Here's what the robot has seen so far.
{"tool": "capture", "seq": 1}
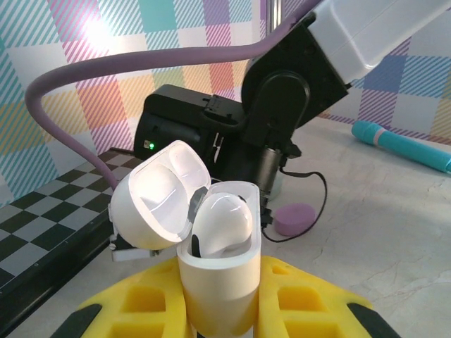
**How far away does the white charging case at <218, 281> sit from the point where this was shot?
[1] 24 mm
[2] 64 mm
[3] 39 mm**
[2]

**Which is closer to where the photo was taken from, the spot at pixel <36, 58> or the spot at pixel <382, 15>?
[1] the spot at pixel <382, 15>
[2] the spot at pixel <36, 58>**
[1]

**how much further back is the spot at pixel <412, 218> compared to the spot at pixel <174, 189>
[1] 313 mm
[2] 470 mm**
[1]

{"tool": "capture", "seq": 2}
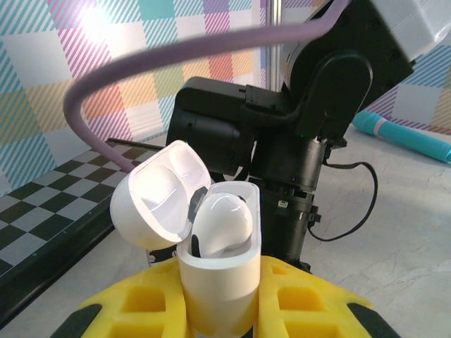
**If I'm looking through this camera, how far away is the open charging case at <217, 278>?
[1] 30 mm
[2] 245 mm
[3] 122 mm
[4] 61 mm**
[4]

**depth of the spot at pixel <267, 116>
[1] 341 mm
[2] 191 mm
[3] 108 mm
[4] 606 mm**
[2]

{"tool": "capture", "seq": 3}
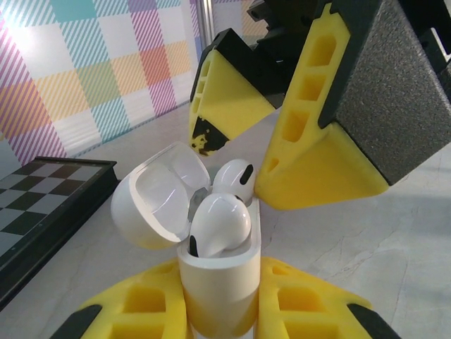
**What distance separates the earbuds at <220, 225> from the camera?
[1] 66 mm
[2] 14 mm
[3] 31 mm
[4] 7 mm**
[1]

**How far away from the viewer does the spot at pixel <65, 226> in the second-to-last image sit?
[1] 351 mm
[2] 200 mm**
[1]

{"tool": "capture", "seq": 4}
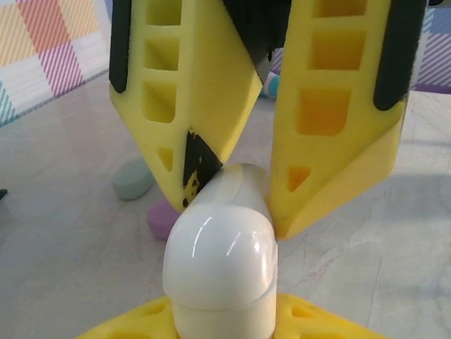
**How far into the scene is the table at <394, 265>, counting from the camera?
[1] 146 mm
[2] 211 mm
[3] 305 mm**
[3]

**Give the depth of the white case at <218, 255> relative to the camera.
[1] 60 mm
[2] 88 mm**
[1]

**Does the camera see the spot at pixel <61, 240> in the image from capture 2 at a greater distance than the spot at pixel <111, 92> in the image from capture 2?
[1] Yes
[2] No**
[2]

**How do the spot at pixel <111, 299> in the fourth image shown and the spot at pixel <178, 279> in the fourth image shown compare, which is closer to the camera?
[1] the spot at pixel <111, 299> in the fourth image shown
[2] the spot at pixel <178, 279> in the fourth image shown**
[2]

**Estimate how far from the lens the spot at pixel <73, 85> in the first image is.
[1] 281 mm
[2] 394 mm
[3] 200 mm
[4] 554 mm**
[4]

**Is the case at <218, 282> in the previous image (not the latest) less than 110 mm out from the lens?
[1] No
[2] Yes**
[2]

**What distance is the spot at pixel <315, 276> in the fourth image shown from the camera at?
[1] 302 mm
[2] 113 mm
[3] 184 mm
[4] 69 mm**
[1]

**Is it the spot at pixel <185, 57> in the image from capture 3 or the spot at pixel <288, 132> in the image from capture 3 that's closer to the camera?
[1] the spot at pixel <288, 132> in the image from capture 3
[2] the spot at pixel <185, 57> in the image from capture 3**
[1]

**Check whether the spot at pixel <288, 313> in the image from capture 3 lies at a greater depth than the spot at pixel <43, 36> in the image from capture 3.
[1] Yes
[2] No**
[2]

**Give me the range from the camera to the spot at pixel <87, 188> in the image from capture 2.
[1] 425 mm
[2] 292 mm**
[1]

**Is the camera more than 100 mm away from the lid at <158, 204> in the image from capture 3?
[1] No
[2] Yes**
[1]

